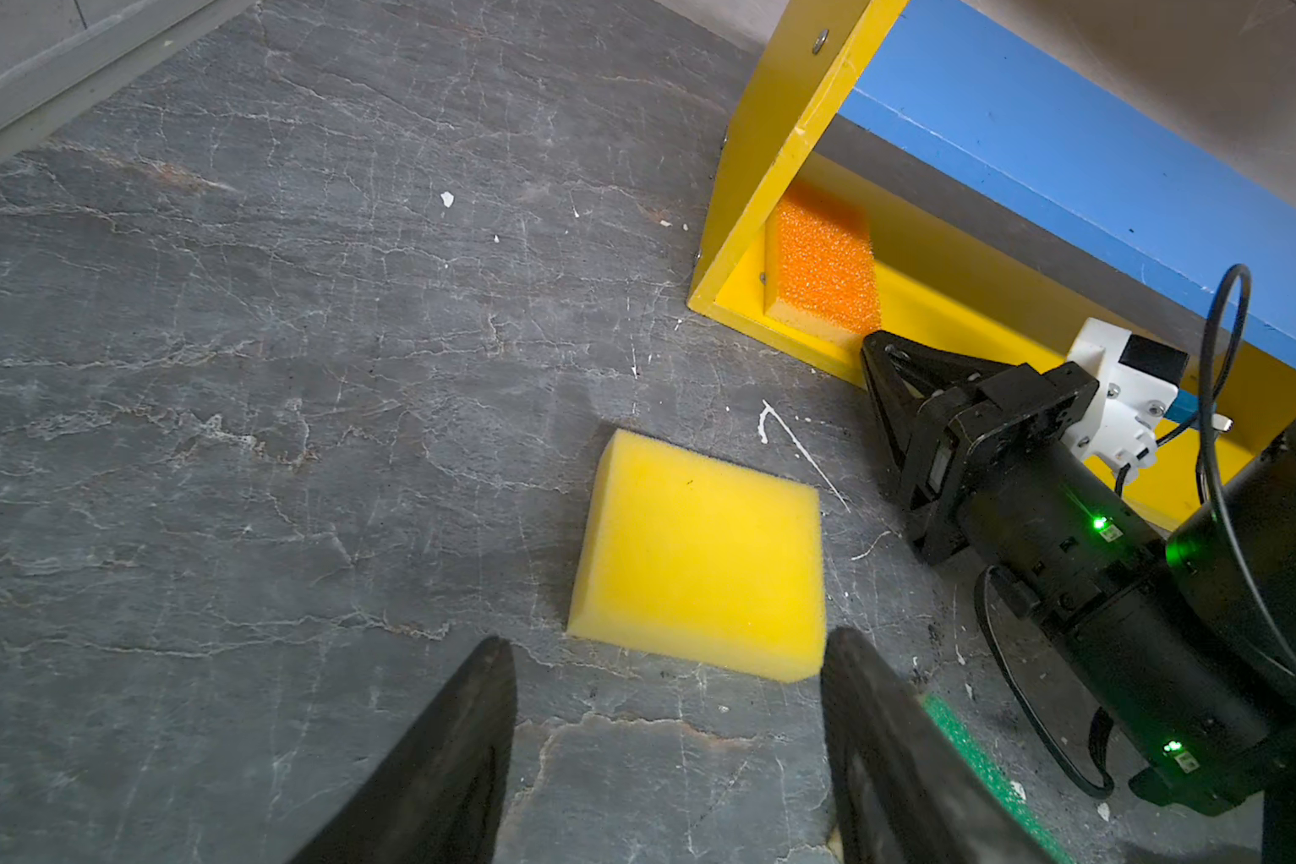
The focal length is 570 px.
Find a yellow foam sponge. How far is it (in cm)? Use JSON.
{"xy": [698, 573], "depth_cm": 21.7}
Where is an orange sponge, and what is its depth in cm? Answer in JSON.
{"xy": [822, 298], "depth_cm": 33.4}
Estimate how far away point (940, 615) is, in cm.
28.4
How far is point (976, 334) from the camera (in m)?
0.406
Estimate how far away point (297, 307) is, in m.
0.244
